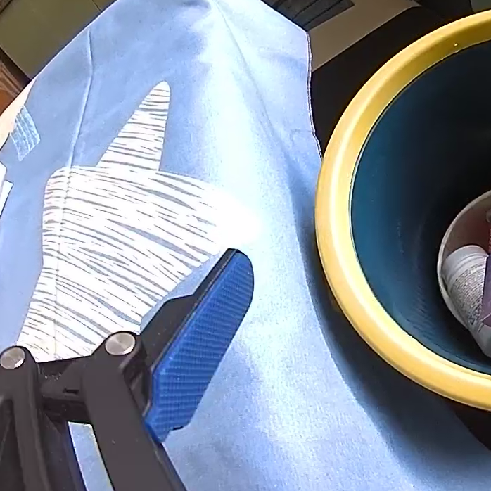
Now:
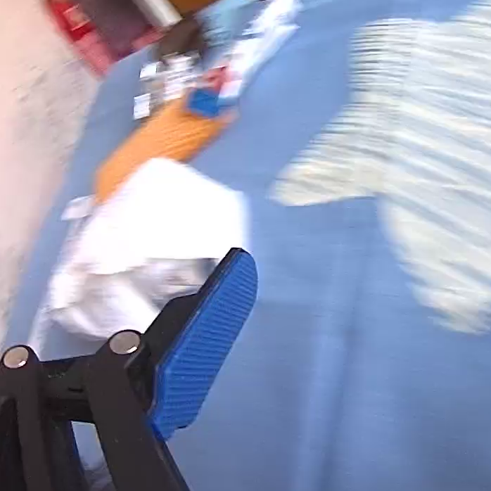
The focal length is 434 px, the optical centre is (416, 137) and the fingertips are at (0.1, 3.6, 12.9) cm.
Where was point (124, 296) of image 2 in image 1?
out of view
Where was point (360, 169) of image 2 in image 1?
[47, 335]
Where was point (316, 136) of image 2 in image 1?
[30, 304]
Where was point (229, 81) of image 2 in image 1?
out of view
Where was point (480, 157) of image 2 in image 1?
[107, 316]
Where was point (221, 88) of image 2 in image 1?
out of view
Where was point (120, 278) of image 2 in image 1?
out of view
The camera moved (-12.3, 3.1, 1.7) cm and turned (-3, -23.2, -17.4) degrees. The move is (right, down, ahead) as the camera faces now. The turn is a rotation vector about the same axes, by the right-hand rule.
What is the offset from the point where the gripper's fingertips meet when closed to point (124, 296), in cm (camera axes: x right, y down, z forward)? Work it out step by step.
Match in image 1: out of view, so can't triangulate
Depth ≈ 17.8 cm
Right of the camera ≈ -15.3 cm
Down from the camera ≈ 8.4 cm
From the fingertips = (right, down, depth) - fingertips = (-15.3, 8.4, 17.8) - (0.1, 3.6, 12.9) = (-15.4, 4.8, 4.9) cm
Between the fingers? no
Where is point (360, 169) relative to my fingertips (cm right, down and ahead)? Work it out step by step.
Match in image 1: (47, 335)
Lens distortion: too large to triangulate
Depth ≈ 22.1 cm
Right of the camera = (x - centre x) · depth / focal length = (360 - 416) · 22.1 / 434 = -2.9 cm
Down from the camera = (y - centre y) · depth / focal length = (169 - 137) · 22.1 / 434 = 1.6 cm
From the fingertips = (right, down, depth) - fingertips = (-2.9, 1.6, 22.1) - (0.1, 3.6, 12.9) = (-3.0, -2.0, 9.2) cm
Between the fingers? no
